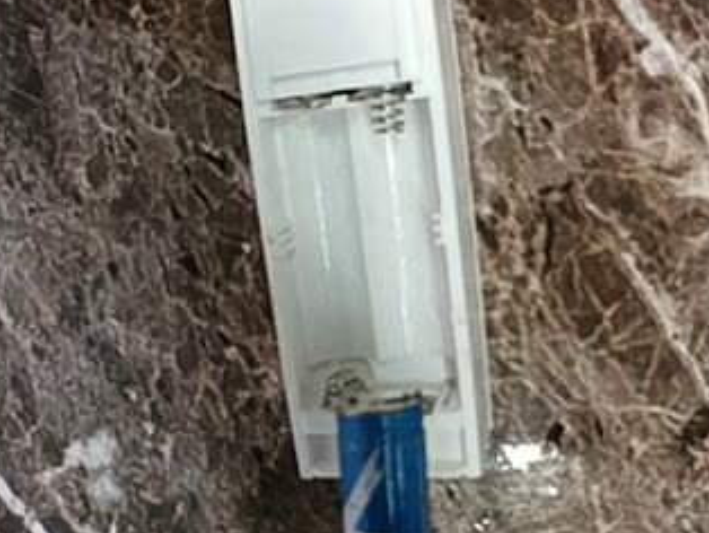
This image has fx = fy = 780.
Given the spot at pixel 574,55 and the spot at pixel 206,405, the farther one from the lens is the spot at pixel 206,405.
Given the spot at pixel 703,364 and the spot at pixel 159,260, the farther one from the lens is the spot at pixel 159,260.
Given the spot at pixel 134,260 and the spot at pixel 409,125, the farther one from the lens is the spot at pixel 134,260.
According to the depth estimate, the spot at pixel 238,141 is 5in from the camera.
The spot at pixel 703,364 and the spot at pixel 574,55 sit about 2in from each other.
